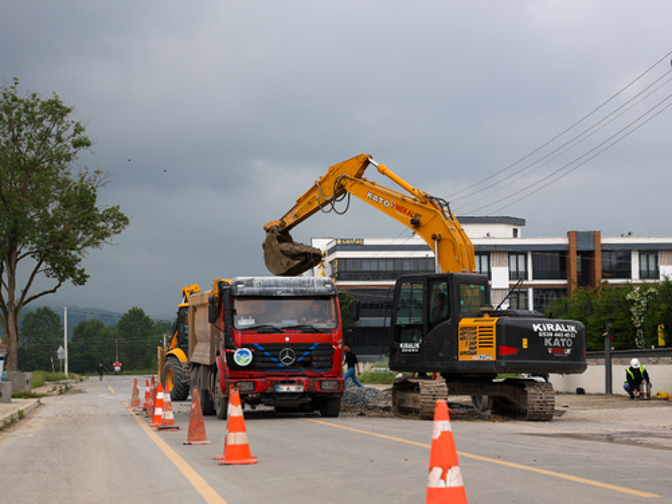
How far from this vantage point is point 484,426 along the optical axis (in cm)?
1557

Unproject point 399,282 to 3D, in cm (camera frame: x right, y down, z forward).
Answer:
(138, 67, 1826)

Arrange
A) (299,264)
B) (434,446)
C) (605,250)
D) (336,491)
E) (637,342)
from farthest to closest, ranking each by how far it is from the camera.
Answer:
(605,250)
(637,342)
(299,264)
(336,491)
(434,446)

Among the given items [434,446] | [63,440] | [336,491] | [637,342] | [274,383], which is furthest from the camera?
[637,342]

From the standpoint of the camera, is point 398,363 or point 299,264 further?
point 299,264

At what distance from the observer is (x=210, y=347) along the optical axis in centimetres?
1913

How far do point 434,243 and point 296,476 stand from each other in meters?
10.6

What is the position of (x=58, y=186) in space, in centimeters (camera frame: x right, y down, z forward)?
(-1440, -342, 4307)

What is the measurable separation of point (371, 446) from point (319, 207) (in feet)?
38.2

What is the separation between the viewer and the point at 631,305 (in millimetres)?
40390

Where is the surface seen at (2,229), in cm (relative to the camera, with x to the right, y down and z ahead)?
(-1642, -112, 4070)

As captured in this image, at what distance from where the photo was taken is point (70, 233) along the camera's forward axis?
140ft

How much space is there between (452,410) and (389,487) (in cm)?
1202

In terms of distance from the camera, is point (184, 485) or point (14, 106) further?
point (14, 106)

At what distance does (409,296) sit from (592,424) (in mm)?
4459

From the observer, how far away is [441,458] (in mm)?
5724

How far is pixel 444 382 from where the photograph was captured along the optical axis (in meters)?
17.3

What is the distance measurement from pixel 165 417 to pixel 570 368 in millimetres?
8025

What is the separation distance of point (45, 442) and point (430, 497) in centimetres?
951

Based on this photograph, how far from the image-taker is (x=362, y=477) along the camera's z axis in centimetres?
852

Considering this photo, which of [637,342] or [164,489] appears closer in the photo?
[164,489]

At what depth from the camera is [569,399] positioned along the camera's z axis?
2692cm

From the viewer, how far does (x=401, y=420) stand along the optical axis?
57.5 feet
